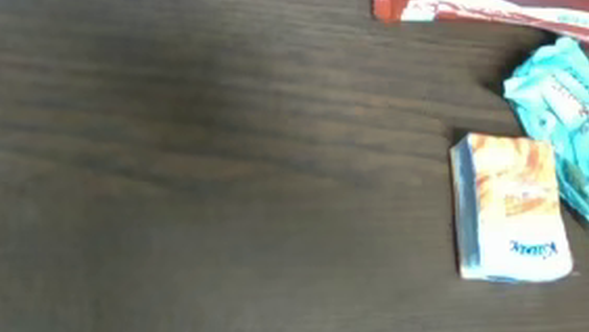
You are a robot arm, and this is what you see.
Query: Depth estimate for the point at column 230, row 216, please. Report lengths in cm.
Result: Approximately 33.5 cm.
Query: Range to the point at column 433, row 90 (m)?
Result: Somewhere near 0.384 m.
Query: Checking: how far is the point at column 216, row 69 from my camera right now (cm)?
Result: Depth: 36.2 cm.
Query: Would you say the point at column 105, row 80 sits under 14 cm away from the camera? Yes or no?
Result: no
